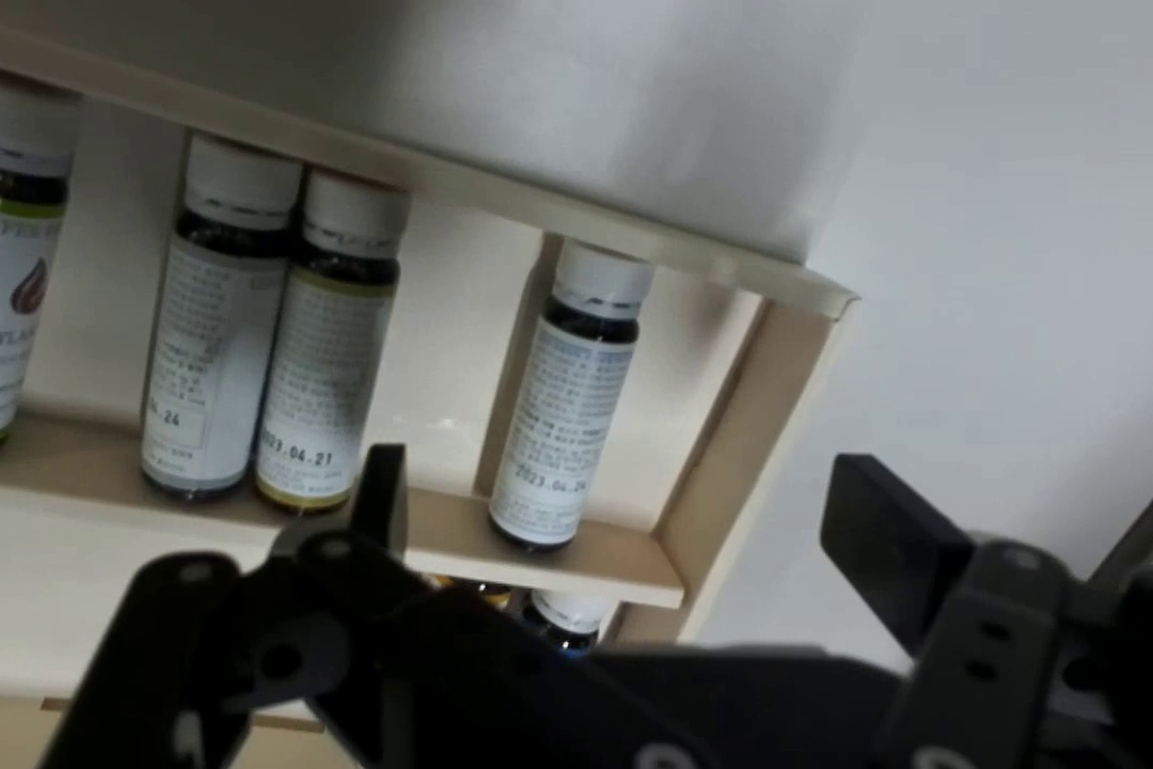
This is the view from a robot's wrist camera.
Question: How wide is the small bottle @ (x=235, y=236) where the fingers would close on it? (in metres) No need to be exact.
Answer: Best guess: 0.02 metres.

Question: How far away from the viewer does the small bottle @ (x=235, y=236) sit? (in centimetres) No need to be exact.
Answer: Around 16 centimetres.

